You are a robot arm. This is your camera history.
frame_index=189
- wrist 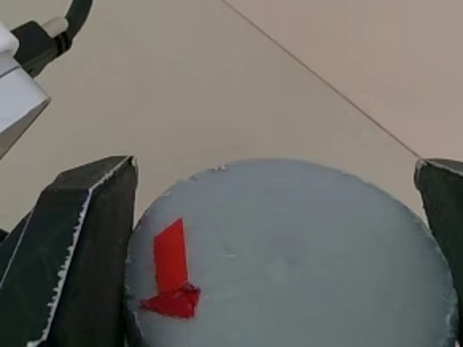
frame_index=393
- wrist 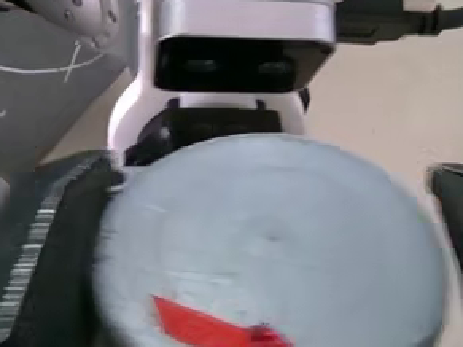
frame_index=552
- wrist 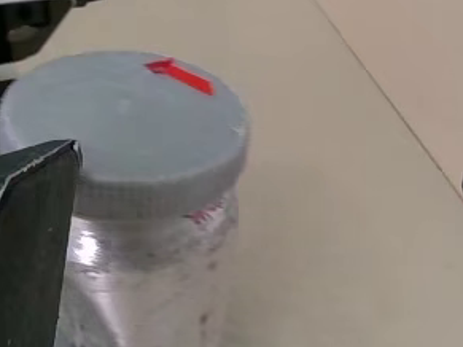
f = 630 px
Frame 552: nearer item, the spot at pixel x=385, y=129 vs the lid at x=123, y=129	the lid at x=123, y=129
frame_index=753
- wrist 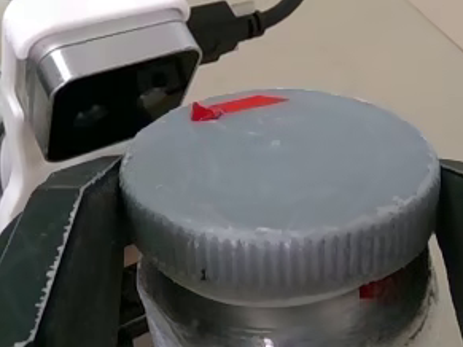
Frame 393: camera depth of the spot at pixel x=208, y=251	8.3 centimetres
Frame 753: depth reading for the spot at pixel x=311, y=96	12.0 centimetres
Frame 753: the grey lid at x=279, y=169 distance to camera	9.5 centimetres
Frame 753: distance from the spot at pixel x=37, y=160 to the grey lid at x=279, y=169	8.8 centimetres
